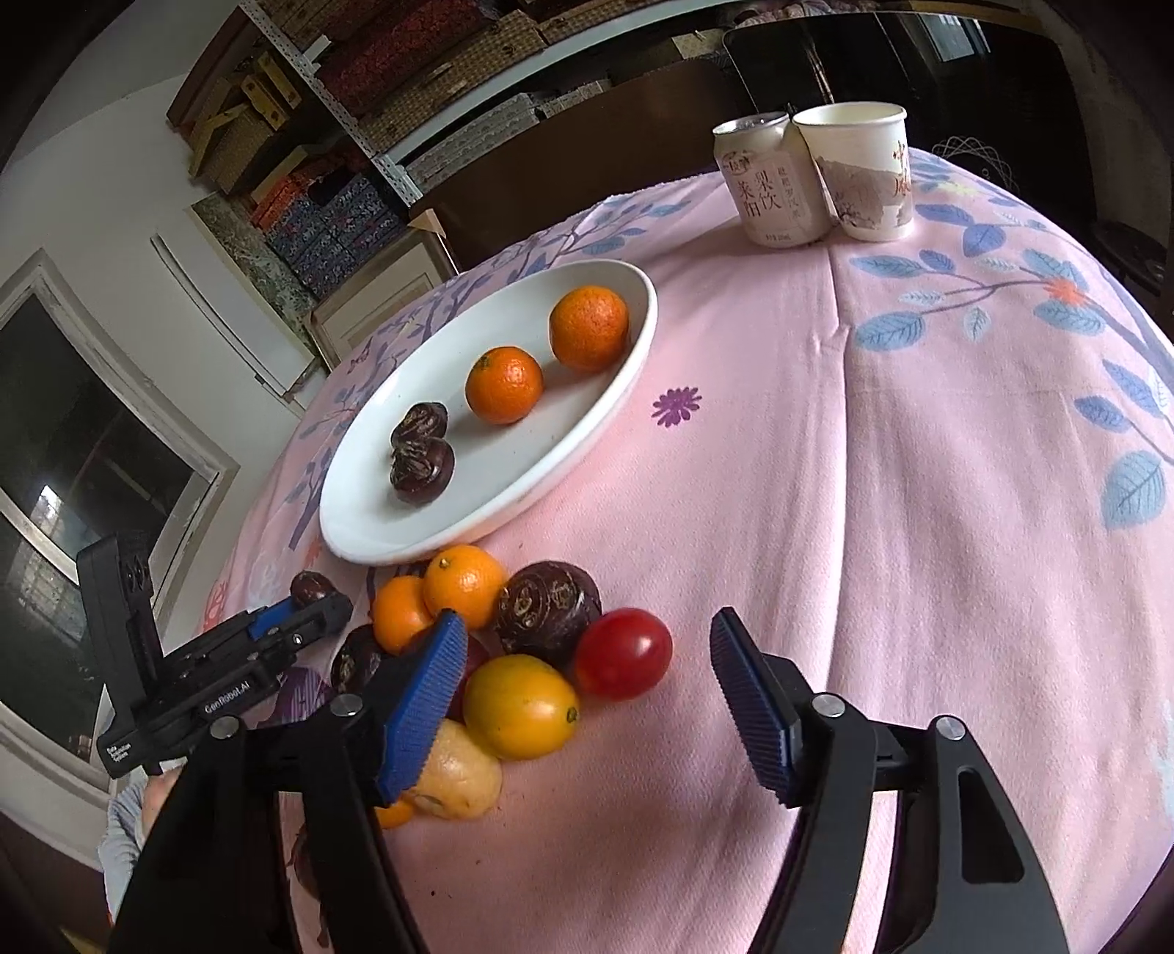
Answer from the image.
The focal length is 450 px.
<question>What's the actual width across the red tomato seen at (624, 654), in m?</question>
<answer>0.029 m</answer>
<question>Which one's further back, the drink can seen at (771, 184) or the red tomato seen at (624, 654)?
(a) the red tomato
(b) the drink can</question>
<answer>(b) the drink can</answer>
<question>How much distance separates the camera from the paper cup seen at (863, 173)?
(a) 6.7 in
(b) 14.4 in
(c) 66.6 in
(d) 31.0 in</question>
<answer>(a) 6.7 in</answer>
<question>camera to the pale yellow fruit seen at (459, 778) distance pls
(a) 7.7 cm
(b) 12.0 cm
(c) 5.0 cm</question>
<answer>(b) 12.0 cm</answer>
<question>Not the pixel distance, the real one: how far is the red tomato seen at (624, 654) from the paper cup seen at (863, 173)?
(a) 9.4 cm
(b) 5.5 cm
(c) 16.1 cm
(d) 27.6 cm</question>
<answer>(d) 27.6 cm</answer>
